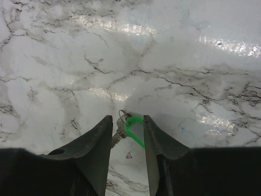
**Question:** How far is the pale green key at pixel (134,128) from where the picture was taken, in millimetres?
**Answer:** Around 172 mm.

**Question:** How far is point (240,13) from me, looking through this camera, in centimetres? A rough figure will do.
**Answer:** Around 13 cm.

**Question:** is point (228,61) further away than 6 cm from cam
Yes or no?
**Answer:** Yes.

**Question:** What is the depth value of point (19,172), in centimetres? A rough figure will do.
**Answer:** Around 4 cm.

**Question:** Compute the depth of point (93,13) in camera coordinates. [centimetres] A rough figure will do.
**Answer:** Around 16 cm.

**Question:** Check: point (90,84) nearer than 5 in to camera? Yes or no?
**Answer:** No.

